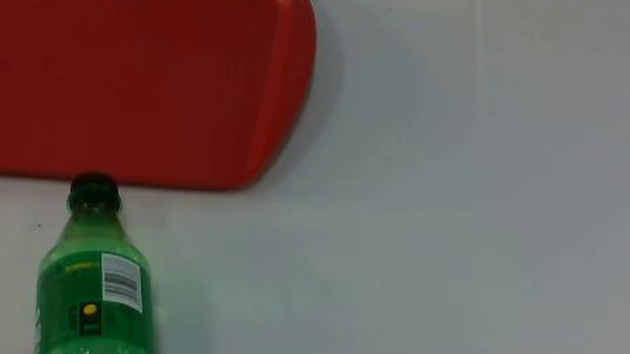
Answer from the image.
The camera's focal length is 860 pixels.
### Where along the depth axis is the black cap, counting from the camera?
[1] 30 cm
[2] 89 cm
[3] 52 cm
[3]

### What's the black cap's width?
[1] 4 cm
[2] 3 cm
[2]

